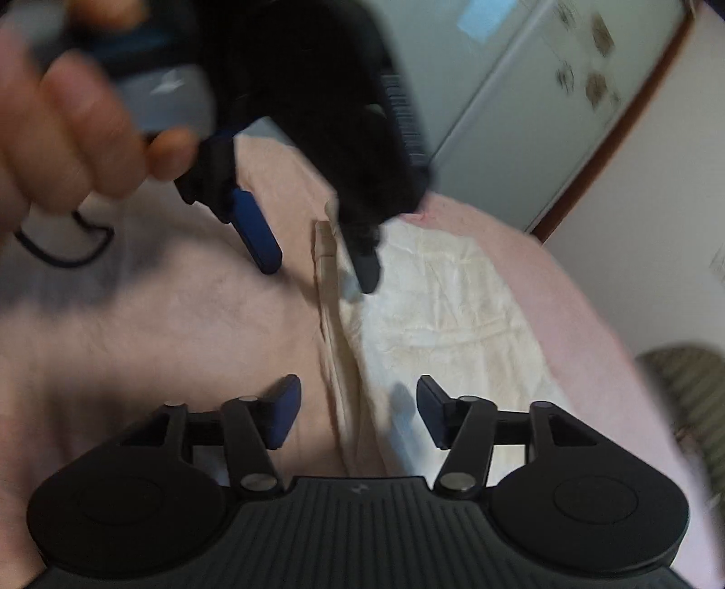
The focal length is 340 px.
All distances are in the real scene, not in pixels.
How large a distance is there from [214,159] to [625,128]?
171.0 centimetres

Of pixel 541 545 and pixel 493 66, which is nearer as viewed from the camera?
pixel 541 545

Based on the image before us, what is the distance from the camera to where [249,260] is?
0.670 feet

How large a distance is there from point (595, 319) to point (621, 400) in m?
0.211

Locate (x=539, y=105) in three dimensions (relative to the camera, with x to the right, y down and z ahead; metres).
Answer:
(0.581, -0.681, 0.876)

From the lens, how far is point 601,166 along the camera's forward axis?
1.172 m

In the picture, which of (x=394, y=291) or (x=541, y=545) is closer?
(x=541, y=545)

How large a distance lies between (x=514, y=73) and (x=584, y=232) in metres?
0.838

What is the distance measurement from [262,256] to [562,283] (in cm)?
57.8

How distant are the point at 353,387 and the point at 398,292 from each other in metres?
0.075

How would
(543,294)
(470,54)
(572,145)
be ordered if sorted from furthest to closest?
(572,145), (470,54), (543,294)

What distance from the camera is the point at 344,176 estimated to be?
0.136 metres

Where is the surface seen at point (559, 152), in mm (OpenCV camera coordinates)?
(779, -630, 1093)

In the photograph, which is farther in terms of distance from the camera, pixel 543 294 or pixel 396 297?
pixel 543 294

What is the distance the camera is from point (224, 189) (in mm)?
177

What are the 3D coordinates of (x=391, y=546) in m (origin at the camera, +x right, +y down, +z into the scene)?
(0.004, 0.036, 0.042)

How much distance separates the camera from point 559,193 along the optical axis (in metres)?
1.306

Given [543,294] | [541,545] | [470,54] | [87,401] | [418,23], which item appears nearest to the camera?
[541,545]

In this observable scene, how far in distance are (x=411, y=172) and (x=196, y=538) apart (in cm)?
13.0

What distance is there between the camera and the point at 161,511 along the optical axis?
4.4 centimetres

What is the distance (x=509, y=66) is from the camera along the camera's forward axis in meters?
0.724

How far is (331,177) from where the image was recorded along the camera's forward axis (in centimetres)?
13.7

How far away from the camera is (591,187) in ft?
4.064
